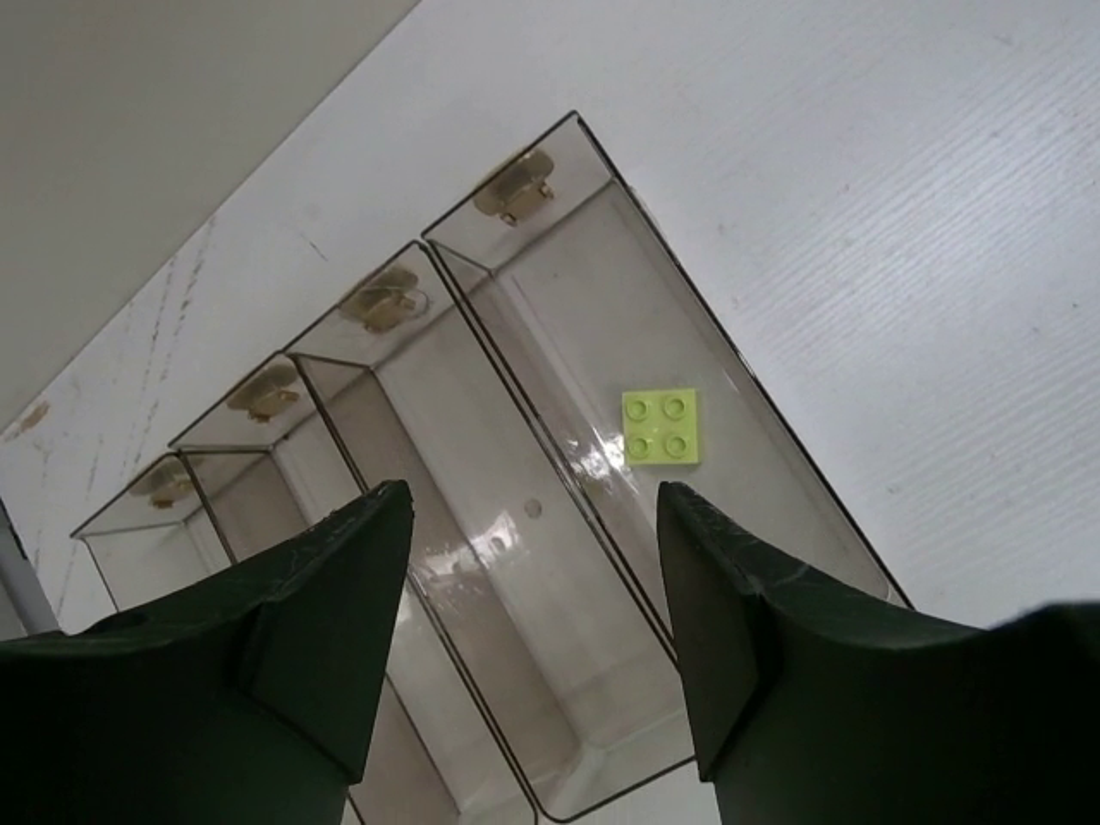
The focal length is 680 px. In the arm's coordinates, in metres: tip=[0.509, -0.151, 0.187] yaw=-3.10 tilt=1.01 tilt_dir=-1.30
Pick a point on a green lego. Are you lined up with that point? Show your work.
Green lego: at (659, 416)
Spot straight below the gripper: (664, 486)
Gap right in the image: about 0.002 m
Gap up in the image: about 0.029 m
Image right, in the arm's axes = (cos(yaw), sin(yaw)) = (cos(-3.10), sin(-3.10)) = (-0.999, -0.042)
Image up, in the arm's axes = (-sin(yaw), cos(yaw)) = (0.042, -0.999)
Move = gap right * image right + gap up * image up = 0.002 * (-0.999, -0.042) + 0.029 * (0.042, -0.999) = (-0.001, -0.029) m
New position = tip + move = (0.509, -0.151) + (-0.001, -0.029) = (0.508, -0.180) m
Distance to move = sqrt((-0.001)^2 + (-0.029)^2) = 0.029 m
Lined up (within 0.02 m)? 0.029 >= 0.02, so no
